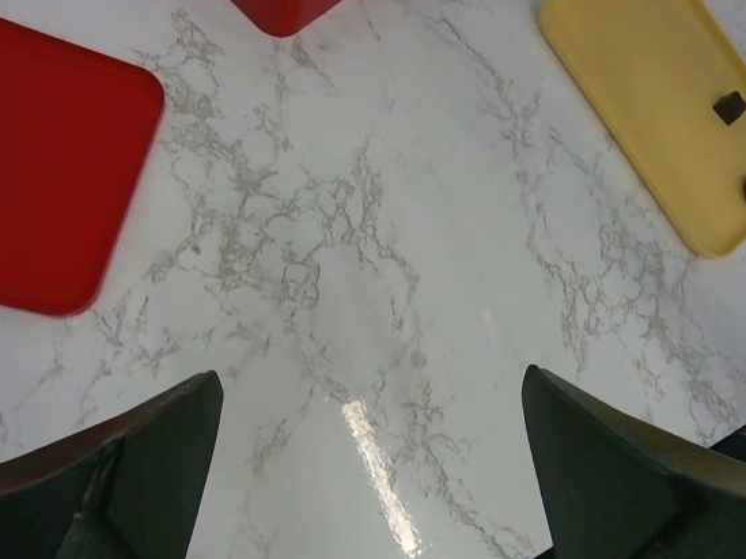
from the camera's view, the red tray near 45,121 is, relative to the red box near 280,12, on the left.
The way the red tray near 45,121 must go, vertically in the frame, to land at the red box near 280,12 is up.
